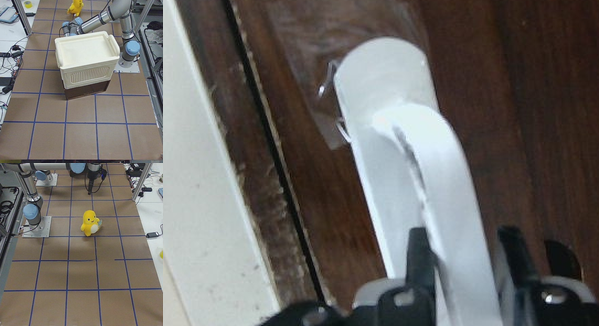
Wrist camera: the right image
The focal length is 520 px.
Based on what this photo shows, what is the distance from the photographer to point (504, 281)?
0.135 metres

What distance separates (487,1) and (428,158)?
0.225 feet

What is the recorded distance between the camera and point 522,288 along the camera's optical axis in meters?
0.118

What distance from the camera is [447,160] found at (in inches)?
5.70

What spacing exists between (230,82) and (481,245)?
0.294ft

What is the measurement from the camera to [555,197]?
0.199m

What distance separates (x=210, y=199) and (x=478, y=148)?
92 millimetres

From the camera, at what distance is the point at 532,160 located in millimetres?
193

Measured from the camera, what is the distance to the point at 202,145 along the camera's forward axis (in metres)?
0.168

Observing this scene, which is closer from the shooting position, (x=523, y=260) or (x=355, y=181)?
(x=523, y=260)

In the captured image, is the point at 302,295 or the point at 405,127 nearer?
the point at 405,127

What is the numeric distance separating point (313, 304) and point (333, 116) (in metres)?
0.075

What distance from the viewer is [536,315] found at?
0.104m

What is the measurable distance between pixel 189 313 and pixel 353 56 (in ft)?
0.326

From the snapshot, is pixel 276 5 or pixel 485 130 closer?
pixel 276 5

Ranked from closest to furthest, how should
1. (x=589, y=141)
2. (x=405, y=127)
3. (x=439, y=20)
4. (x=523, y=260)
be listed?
1. (x=523, y=260)
2. (x=405, y=127)
3. (x=439, y=20)
4. (x=589, y=141)

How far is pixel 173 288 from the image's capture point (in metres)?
0.176

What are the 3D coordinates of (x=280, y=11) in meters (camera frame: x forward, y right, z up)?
(0.160, -0.031, 0.047)

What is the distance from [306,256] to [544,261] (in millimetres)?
92

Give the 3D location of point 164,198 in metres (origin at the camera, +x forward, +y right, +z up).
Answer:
(0.169, -0.067, -0.011)

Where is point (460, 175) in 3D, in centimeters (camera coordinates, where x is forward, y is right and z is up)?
(14.5, 2.2, -0.4)

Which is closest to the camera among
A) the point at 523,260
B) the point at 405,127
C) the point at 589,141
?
the point at 523,260

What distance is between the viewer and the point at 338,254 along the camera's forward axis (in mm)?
180
